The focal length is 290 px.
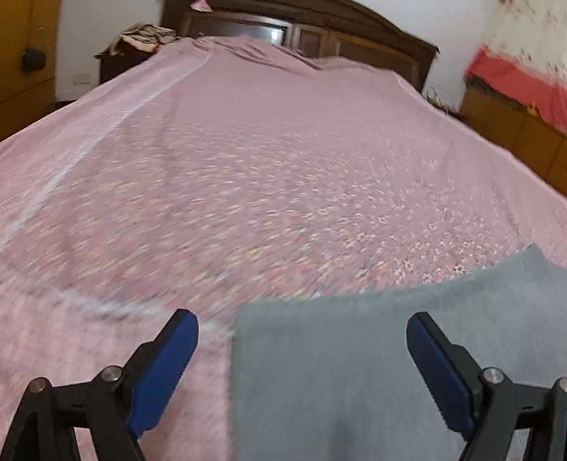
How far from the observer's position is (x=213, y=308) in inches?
8.64

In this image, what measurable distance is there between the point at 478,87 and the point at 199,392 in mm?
3360

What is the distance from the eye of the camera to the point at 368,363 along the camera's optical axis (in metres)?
0.199

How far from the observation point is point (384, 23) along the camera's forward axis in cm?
205.4

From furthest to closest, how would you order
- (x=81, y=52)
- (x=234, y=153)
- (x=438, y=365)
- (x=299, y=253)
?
(x=81, y=52), (x=234, y=153), (x=299, y=253), (x=438, y=365)

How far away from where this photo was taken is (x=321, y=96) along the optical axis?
0.926m

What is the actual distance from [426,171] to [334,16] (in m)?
2.259

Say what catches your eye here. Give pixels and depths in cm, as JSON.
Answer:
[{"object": "pants", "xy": [360, 384], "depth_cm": 18.4}, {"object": "bed", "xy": [265, 146], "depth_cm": 48.0}]

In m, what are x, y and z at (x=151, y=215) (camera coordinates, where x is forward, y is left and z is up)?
(0.288, 0.139, 0.016)

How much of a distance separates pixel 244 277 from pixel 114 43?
7.674 feet

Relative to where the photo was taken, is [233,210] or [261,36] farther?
[261,36]

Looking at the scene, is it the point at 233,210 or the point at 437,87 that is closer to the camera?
the point at 233,210

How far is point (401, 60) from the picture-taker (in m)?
2.251

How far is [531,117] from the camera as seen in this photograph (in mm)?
1676

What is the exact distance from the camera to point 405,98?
59.28 inches

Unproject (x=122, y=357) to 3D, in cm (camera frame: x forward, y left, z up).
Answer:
(17.1, 11.5, -8.9)

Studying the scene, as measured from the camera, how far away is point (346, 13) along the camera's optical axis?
2.007m

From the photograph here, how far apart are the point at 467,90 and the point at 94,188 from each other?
3.406 meters
